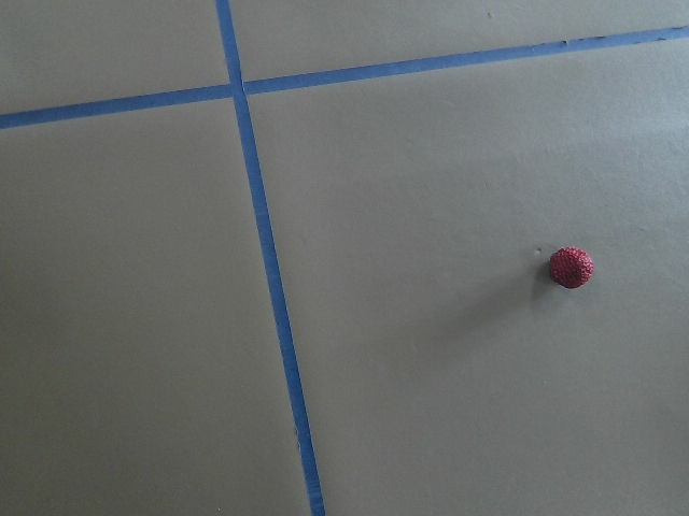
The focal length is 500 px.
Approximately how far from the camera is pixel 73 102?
349 millimetres

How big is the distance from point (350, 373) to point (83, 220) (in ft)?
0.708

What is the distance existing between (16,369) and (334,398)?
0.708 ft

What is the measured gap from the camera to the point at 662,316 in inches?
15.87

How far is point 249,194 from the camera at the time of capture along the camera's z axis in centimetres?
36.3

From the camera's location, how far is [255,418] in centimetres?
35.4

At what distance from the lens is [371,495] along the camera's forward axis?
0.363m

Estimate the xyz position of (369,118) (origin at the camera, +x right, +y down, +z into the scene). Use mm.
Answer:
(19, -108, 378)

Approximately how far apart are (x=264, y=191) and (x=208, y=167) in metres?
0.043

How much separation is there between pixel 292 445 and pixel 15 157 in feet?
0.908

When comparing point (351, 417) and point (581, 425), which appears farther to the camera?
point (581, 425)

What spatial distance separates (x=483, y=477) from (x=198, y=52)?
37.9 cm

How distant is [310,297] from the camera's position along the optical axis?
365mm

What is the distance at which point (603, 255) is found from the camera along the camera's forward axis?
0.399 meters

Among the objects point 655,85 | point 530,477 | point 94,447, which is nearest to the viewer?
point 94,447

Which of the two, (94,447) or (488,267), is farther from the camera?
(488,267)

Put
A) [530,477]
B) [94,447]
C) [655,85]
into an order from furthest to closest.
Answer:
[655,85]
[530,477]
[94,447]

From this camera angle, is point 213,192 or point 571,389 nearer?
point 213,192

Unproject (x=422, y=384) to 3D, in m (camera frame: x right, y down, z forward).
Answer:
(0.058, 0.092, 0.373)

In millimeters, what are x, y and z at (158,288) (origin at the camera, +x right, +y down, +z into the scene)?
(-130, 19, 350)

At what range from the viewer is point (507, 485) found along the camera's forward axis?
0.377 meters

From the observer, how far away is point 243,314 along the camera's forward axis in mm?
357

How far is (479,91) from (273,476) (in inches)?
12.88
